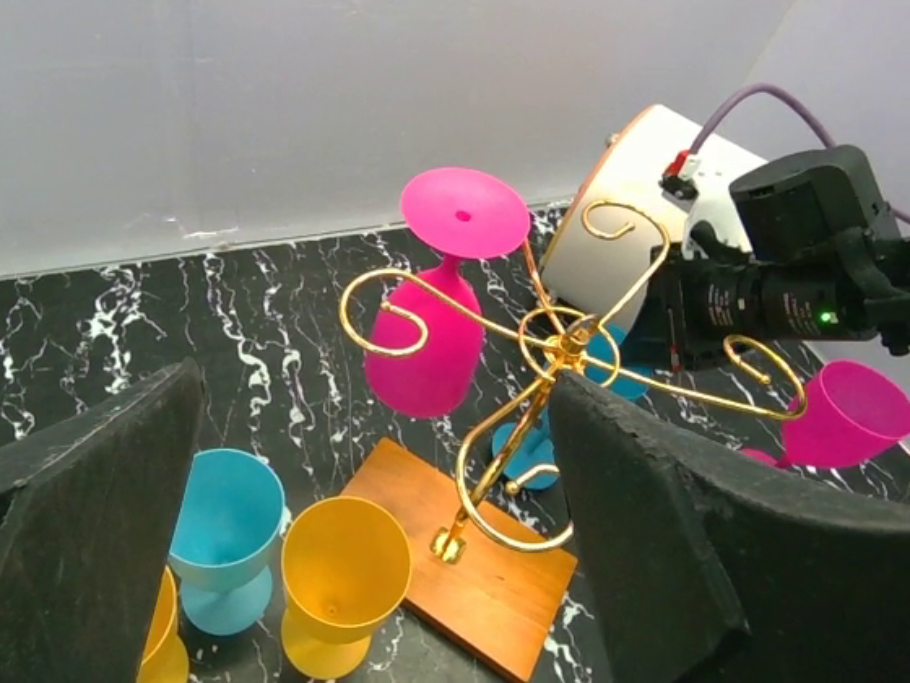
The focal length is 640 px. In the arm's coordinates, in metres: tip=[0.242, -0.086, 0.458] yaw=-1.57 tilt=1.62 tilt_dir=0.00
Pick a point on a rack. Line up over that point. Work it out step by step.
Rack: at (572, 334)
Where the gripper would land: below the picture
Offset right in the picture ≈ 0.124 m
Offset up in the picture ≈ 0.127 m
Picture right, in the arm's axes = (cos(yaw), sin(yaw)) = (cos(-1.57), sin(-1.57)) = (0.001, -1.000)
Picture up, in the arm's axes = (-sin(yaw), cos(yaw)) = (1.000, 0.001)
Move = offset right * picture right + offset up * picture up = 0.124 * (0.001, -1.000) + 0.127 * (1.000, 0.001) = (0.127, -0.124) m
Target = tip + move = (0.242, -0.086) + (0.127, -0.124) = (0.369, -0.210) m
Length of the move = sqrt(0.127^2 + (-0.124)^2) = 0.177 m
Lined up before moving (within 0.02 m)? 0.177 >= 0.02, so no
